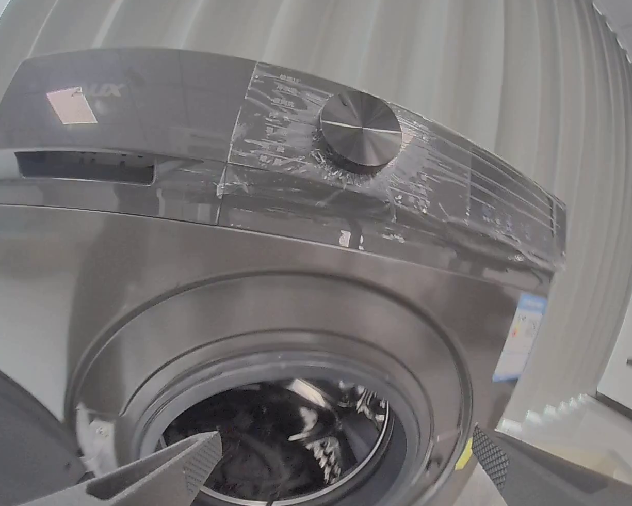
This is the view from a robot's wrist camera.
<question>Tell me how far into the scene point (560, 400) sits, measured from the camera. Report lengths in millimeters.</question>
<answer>Around 1063 mm.</answer>
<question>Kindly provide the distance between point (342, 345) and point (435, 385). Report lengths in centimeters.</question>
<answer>About 12.1 cm apart.</answer>
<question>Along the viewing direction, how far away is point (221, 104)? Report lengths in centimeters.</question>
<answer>Estimated at 16.6 cm.</answer>
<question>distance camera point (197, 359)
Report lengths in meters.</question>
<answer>Point (197, 359) sits about 0.190 m away.</answer>
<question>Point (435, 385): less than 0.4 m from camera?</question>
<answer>yes</answer>
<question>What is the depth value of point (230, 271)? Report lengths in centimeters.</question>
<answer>Looks like 18.2 cm.</answer>
